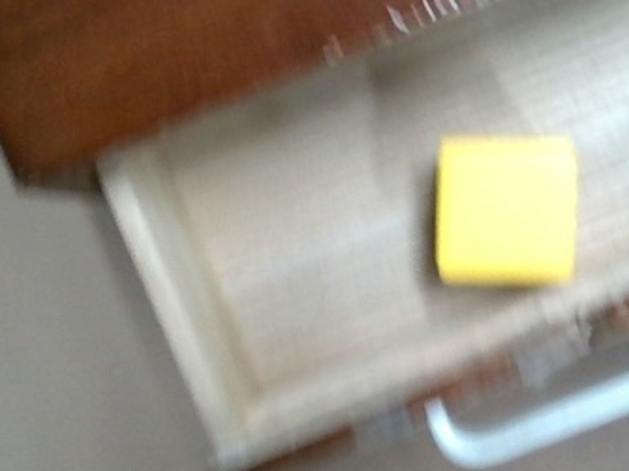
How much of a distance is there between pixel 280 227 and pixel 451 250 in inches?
3.21

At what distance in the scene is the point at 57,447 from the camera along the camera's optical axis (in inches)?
18.69

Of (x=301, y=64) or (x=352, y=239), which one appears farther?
(x=352, y=239)

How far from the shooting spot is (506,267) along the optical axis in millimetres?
275

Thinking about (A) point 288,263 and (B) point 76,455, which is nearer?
(A) point 288,263

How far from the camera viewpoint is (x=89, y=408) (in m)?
0.471

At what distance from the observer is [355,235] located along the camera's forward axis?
319 mm

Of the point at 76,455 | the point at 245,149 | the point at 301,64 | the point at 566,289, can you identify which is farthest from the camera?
the point at 76,455

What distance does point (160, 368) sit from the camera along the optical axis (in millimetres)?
463

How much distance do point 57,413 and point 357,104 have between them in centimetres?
29.2

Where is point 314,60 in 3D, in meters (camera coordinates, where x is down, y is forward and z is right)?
(-0.054, 0.230, 0.001)

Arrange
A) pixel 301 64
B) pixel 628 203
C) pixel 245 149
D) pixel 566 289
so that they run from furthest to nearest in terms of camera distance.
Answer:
pixel 245 149
pixel 628 203
pixel 566 289
pixel 301 64

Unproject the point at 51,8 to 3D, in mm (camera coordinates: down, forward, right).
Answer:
(-72, 247, -83)

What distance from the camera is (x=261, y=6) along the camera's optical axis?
23.3cm

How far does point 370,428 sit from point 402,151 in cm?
12.0

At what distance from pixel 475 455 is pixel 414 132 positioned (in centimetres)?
17.4

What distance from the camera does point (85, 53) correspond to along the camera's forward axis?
0.802 feet

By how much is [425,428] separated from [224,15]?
0.285 meters

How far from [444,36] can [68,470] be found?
1.158 feet

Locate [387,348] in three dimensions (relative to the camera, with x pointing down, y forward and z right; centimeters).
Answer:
(4.9, 31.3, 3.2)

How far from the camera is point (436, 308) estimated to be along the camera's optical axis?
1.024 ft

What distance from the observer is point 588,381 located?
1.170 feet
